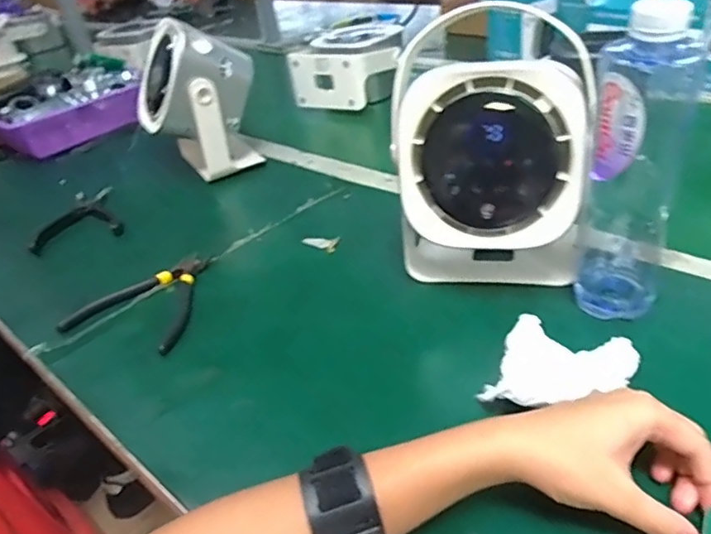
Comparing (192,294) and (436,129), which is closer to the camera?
(436,129)

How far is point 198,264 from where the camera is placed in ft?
1.965

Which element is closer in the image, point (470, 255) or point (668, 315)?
point (668, 315)

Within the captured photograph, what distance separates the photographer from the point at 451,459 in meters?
0.290

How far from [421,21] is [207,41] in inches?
28.41

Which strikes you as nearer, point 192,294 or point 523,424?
point 523,424

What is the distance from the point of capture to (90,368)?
50.1 cm

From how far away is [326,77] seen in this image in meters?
0.972

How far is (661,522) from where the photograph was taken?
0.279 meters

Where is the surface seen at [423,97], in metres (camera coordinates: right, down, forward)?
(0.053, -0.129, 0.432)

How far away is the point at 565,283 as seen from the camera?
1.597ft

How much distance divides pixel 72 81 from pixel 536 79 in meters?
0.864

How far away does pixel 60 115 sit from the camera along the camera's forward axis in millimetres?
929

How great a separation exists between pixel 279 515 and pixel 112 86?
35.96 inches

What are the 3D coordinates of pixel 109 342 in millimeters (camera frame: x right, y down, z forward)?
(-219, 68, 526)

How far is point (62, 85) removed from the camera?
98.6 centimetres

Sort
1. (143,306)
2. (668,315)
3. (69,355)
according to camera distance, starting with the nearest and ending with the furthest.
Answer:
(668,315) → (69,355) → (143,306)

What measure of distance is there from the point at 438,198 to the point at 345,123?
60.2 cm

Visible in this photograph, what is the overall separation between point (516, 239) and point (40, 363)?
0.416 meters

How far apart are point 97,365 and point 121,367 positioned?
0.88 inches

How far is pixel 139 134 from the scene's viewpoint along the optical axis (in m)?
0.999

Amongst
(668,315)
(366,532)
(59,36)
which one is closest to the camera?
(366,532)

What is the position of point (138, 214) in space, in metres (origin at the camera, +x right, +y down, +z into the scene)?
(-0.273, -0.066, 0.742)
